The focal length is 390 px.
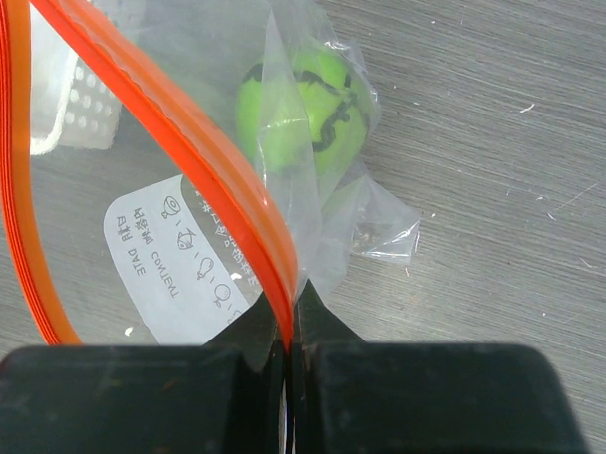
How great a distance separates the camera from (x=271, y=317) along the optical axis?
0.325ft

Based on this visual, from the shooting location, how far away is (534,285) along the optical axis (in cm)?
32.7

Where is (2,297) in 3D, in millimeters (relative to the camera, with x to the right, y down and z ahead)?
(-264, 62, 334)

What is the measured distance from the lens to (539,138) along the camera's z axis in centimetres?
32.0

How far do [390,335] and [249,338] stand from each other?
0.269m

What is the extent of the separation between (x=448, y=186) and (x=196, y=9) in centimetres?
25.1

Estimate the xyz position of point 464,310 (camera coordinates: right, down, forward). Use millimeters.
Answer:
(136, 70, 329)

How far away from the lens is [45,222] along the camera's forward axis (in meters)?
0.330

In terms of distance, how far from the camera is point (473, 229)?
32.5 cm

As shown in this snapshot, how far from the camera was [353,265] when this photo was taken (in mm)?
328

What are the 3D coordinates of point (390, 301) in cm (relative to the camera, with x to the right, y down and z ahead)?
(7.3, 6.3, 32.9)

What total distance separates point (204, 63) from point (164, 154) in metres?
0.081

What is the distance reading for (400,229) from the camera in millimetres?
326

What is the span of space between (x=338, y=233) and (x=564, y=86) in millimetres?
217

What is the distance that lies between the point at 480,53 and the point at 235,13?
0.200m

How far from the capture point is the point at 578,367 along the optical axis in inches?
12.99

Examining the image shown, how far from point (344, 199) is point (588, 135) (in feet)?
0.671

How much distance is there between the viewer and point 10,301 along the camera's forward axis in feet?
1.097
